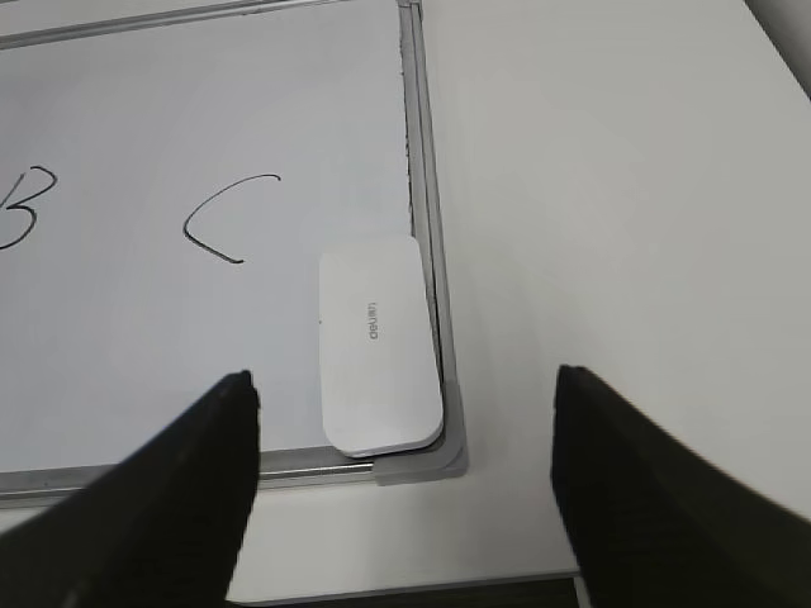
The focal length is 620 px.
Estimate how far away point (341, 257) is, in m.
0.371
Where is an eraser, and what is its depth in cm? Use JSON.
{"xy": [376, 343], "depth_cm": 33.9}
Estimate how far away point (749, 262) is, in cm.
37.6
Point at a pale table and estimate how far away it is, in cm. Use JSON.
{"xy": [608, 190], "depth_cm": 41.9}
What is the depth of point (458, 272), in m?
0.397
